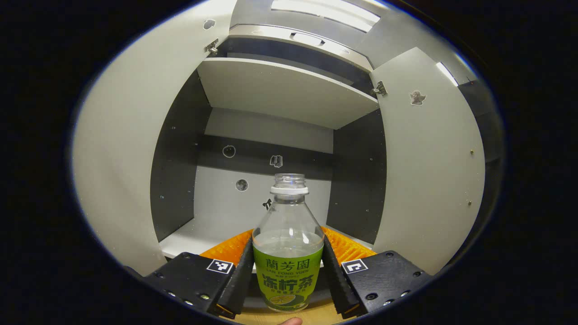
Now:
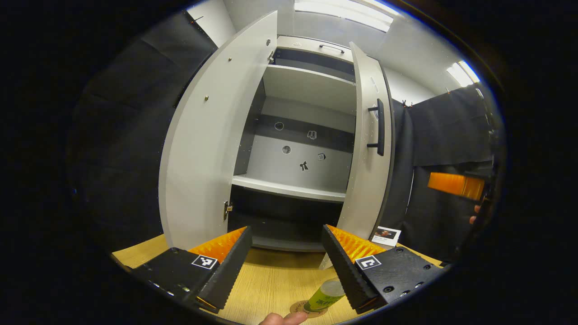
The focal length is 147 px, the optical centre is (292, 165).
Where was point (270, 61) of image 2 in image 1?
[212, 53]
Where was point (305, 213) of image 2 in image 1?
hidden
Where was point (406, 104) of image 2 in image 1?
hidden
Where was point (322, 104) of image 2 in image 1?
[289, 115]
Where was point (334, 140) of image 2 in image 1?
[307, 166]
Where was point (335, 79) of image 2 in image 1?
[313, 74]
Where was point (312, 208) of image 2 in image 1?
hidden
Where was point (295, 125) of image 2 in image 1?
[251, 149]
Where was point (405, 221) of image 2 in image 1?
hidden
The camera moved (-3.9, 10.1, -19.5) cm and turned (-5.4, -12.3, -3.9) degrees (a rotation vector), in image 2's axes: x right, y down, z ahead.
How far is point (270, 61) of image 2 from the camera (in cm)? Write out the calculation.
Same point in image 1: (212, 53)
Lens distortion: too large to triangulate
Estimated depth: about 39.9 cm
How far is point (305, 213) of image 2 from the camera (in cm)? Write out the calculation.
Same point in image 1: hidden, so can't triangulate
Estimated depth: about 65.0 cm
